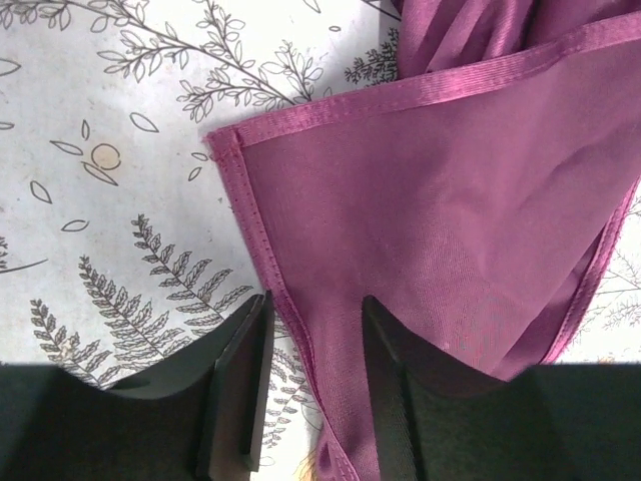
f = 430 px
Say the depth of the spot at pixel (76, 155).
(A) 1 inch
(B) 3 inches
(C) 5 inches
(D) 2 inches

(C) 5 inches

Can you tell how far the spot at pixel (392, 459) is from the camera?
(A) 7 inches
(B) 3 inches
(C) 15 inches
(D) 31 inches

(B) 3 inches

Which is farther out, the spot at pixel (246, 398) or the spot at pixel (92, 299)?
(A) the spot at pixel (246, 398)
(B) the spot at pixel (92, 299)

(B) the spot at pixel (92, 299)

what is distance of the spot at pixel (593, 158) to the camera
(A) 10 inches
(B) 7 inches
(C) 14 inches

(B) 7 inches

How far is the spot at pixel (424, 206) from me, looking through this camera?
(A) 12 inches
(B) 6 inches

(B) 6 inches

